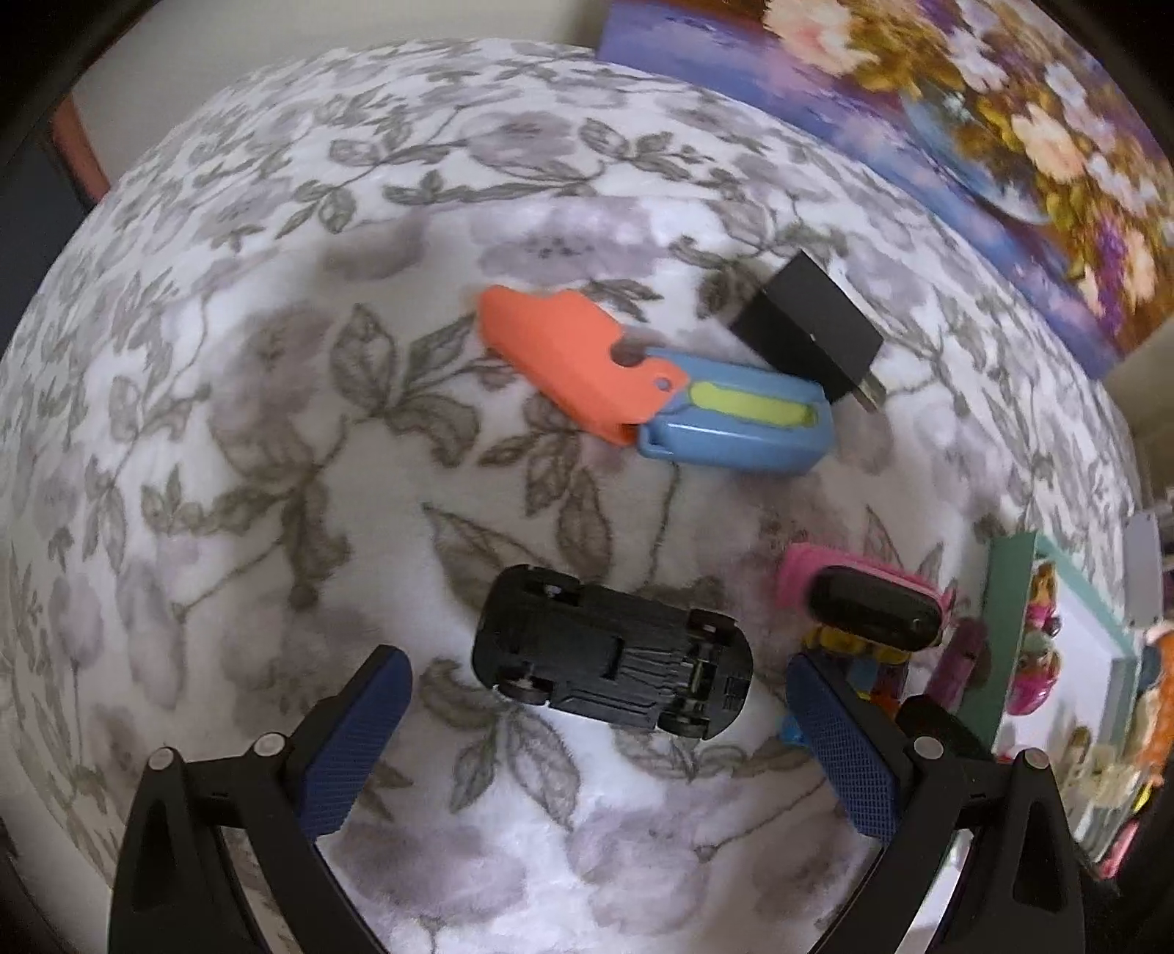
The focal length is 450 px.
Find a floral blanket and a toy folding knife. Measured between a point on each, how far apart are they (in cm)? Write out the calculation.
Floral blanket: at (271, 459), depth: about 12.9 cm
Toy folding knife: at (687, 409), depth: about 13.3 cm
Difference in the image plane: about 14.3 cm
Depth difference = 13.3 - 12.9 = 0.4 cm
Total distance = sqrt(difference in the image plane^2 + depth difference^2) = sqrt(14.3^2 + 0.4^2) = 14.3 cm
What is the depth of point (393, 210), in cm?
15.9
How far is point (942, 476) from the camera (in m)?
0.165
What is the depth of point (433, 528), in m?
0.133
